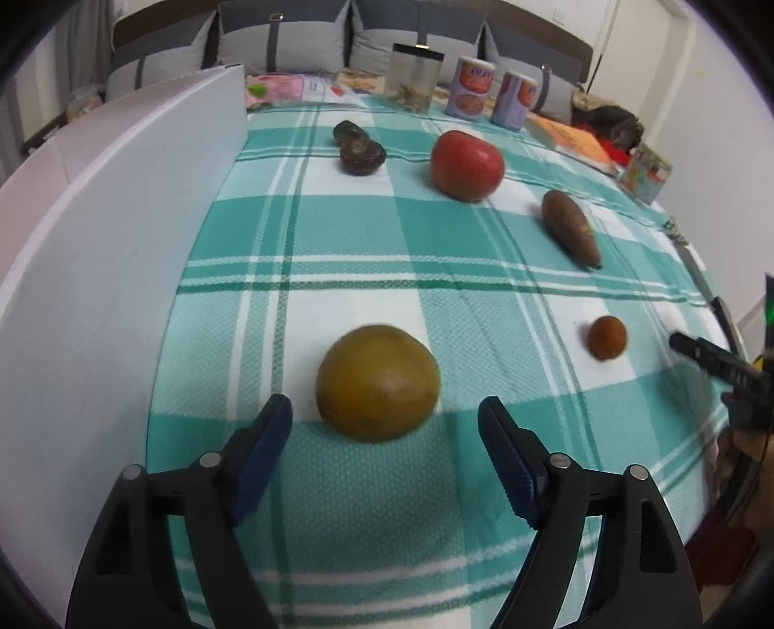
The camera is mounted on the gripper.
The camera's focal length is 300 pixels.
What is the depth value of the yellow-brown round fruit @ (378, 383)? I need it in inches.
4.0 in

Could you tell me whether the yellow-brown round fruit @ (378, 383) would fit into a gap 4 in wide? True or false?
true

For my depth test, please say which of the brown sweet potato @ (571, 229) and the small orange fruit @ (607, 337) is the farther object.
the brown sweet potato

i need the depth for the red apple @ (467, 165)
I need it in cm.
21.2 cm

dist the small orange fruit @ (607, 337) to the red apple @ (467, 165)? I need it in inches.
6.6 in

